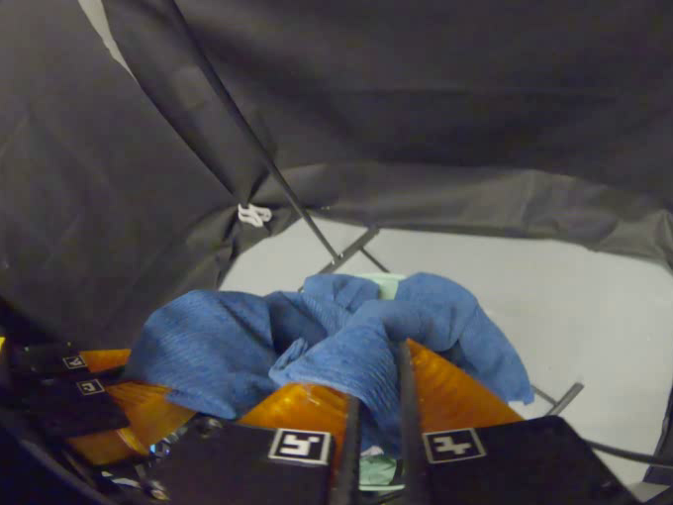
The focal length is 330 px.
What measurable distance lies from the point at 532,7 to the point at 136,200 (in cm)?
114.6

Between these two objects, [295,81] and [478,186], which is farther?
[478,186]

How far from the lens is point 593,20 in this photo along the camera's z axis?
22.1 cm

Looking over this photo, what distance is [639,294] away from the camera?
553 millimetres

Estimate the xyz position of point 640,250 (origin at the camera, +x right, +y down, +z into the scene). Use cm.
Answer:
(83.9, 2.2, 58.2)

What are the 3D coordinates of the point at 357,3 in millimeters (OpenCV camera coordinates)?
(17, -485, 388)

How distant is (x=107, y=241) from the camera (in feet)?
2.829

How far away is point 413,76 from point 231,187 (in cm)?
61.9

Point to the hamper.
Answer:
(383, 285)

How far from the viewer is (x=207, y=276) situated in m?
1.172

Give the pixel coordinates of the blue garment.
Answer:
(221,344)

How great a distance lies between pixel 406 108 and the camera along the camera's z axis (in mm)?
592

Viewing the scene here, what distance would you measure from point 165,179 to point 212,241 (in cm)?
33.0

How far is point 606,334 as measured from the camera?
56.4 cm

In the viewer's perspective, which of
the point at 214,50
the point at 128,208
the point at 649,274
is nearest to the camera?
the point at 214,50

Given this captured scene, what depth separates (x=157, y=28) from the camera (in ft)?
1.307

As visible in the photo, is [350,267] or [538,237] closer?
[538,237]

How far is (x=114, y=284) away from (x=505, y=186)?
4.263 feet

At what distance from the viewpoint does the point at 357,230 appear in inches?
39.83
